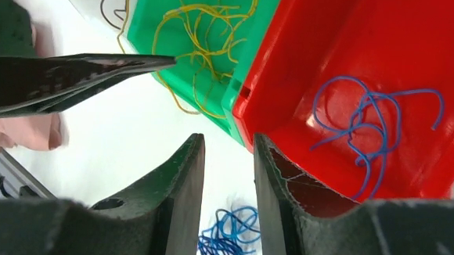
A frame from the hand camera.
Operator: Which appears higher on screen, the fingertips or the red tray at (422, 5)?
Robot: the red tray at (422, 5)
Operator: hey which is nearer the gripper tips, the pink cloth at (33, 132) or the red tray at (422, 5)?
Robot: red tray
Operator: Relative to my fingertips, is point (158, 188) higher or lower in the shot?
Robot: lower
